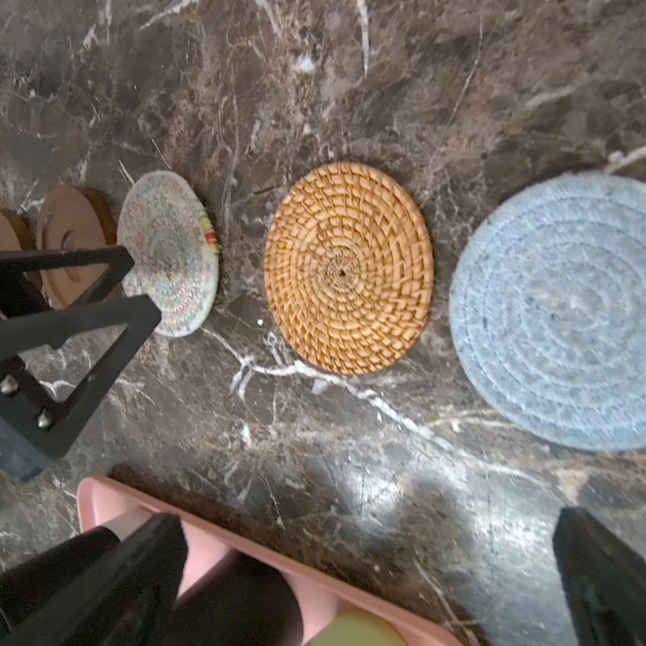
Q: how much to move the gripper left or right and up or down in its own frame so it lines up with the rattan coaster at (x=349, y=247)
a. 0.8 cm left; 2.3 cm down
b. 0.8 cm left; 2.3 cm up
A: b
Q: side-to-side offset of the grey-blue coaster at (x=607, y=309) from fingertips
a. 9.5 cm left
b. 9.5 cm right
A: b
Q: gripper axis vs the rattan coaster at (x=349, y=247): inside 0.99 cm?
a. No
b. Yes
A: a
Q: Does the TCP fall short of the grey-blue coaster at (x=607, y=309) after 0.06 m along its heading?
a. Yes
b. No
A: a
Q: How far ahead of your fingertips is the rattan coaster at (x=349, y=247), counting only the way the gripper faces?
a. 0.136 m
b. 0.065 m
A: a
